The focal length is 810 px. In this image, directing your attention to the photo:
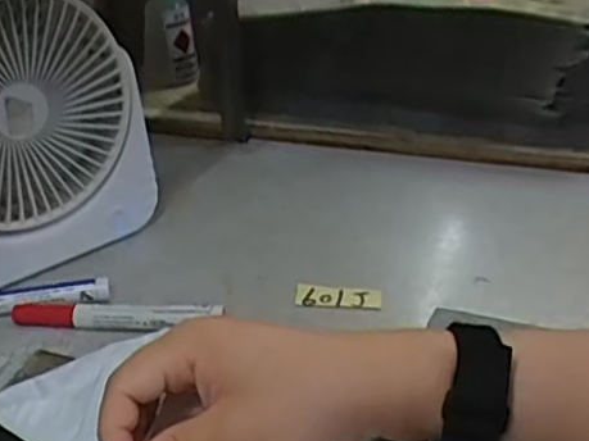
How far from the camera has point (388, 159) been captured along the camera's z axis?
2.492 ft

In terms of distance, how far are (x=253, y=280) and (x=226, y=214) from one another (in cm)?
8.9

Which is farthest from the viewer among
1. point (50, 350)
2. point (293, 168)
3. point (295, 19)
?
point (295, 19)

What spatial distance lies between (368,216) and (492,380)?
30.0 centimetres

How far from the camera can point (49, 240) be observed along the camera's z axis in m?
0.58

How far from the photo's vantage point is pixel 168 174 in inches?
27.66

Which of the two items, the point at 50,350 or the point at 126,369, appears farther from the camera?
the point at 50,350

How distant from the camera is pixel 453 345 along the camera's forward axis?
1.203 feet

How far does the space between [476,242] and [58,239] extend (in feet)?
1.02

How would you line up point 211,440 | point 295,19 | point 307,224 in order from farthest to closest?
point 295,19
point 307,224
point 211,440

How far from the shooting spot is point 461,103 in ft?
2.59

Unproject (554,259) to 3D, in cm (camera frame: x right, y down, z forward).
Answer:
(18.7, 2.8, 60.0)

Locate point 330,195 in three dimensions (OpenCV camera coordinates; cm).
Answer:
(3.0, -2.1, 68.0)

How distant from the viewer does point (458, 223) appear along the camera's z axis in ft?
2.13

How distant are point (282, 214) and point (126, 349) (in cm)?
21.8

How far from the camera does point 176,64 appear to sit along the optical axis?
37.22 inches

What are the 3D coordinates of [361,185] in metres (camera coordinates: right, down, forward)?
(0.057, -0.030, 0.700)

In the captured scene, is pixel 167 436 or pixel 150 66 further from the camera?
pixel 150 66

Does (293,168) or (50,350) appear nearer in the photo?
(50,350)

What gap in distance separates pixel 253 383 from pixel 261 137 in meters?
0.48

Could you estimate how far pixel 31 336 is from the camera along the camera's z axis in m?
0.52

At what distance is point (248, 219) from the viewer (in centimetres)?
64.6

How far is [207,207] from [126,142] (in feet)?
0.32
